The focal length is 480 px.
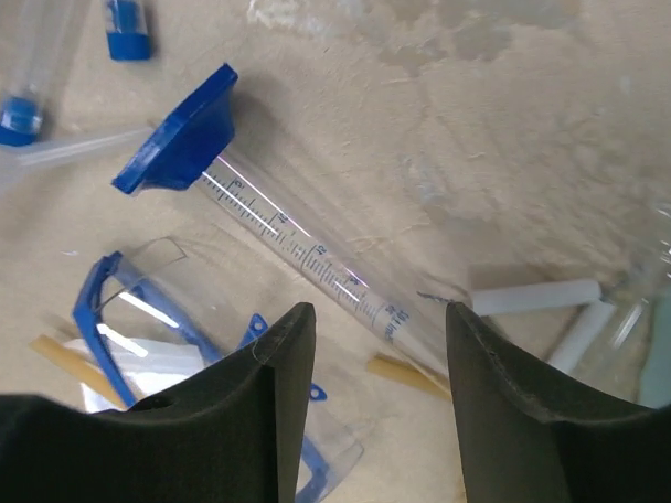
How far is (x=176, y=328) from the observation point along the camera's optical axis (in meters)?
0.226

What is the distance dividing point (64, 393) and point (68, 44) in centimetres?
16.1

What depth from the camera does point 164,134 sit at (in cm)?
14.9

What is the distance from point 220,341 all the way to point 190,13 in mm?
135

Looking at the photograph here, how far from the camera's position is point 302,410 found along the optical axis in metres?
0.124

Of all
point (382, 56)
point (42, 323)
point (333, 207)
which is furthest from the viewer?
point (42, 323)

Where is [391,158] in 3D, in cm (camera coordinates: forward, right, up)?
(18.7, 2.2, 3.6)

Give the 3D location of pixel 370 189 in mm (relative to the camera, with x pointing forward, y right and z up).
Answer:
(193, 14, 25)

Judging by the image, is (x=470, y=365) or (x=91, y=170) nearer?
(x=470, y=365)

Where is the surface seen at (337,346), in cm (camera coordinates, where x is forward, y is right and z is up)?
(22.3, 0.1, -4.4)

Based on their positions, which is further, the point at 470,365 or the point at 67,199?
the point at 67,199

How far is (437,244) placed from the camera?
199 millimetres

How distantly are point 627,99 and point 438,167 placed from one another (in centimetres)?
7.5

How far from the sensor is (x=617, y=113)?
0.171 metres

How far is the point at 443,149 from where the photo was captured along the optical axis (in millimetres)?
184

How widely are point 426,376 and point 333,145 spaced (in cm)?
11.6

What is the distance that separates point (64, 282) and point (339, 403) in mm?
136

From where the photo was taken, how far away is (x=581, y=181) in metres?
0.183

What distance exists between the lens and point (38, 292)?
0.741ft

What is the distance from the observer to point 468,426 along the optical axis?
10.5cm

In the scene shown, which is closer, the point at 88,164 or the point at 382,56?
the point at 382,56

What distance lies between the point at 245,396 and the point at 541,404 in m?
0.046

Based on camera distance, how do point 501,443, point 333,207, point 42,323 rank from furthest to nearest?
point 42,323, point 333,207, point 501,443
